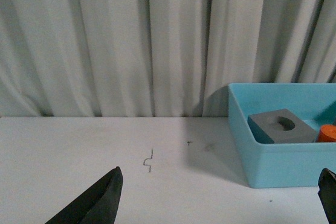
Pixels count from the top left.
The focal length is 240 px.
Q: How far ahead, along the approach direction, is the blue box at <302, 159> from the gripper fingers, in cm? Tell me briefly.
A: Looks like 22.0 centimeters.
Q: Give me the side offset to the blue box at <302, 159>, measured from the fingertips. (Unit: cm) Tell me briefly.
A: Estimate: 16.4 centimeters to the right.
